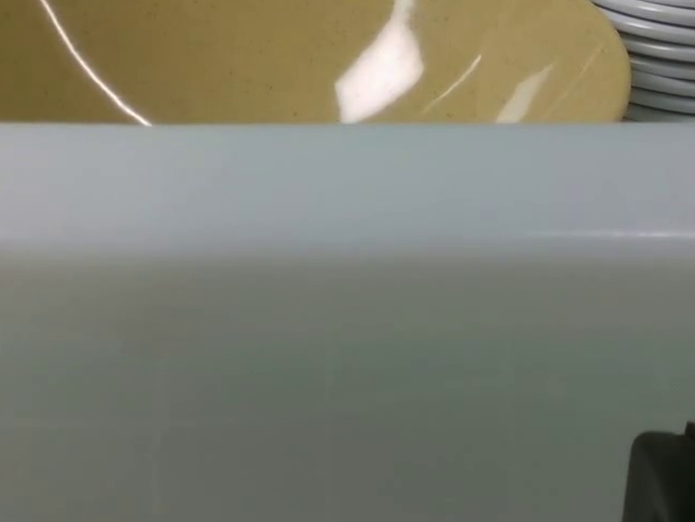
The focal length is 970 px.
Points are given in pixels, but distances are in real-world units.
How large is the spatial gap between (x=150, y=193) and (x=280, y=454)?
70mm

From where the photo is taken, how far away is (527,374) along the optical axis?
0.16 meters

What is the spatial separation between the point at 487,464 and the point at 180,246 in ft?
0.28

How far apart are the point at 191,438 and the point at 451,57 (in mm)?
210

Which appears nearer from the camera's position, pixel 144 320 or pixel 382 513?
pixel 144 320

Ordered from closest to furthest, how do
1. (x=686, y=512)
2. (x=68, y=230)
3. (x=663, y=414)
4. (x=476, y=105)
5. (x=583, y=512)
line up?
(x=686, y=512) → (x=68, y=230) → (x=663, y=414) → (x=583, y=512) → (x=476, y=105)

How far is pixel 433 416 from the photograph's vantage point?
0.17 metres

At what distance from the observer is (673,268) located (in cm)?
12.9

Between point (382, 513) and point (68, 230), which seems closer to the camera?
point (68, 230)

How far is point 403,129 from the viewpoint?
14.5 cm

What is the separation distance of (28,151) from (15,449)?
0.07 meters

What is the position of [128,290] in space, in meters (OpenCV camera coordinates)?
(-0.029, 0.004, 0.130)

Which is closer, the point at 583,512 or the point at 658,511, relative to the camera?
the point at 658,511

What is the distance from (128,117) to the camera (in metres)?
0.35

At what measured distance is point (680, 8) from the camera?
0.32m

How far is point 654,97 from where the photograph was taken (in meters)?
0.33

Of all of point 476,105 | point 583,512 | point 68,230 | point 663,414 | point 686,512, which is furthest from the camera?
point 476,105

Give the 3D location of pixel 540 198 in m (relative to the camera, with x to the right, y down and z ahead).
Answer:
(0.026, -0.009, 0.133)

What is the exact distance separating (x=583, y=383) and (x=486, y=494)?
0.05 metres

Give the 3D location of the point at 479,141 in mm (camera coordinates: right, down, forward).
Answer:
(19, -18, 143)

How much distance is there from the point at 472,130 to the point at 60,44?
229 millimetres

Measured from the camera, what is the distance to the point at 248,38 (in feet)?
1.21

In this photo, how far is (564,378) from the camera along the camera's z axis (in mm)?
159
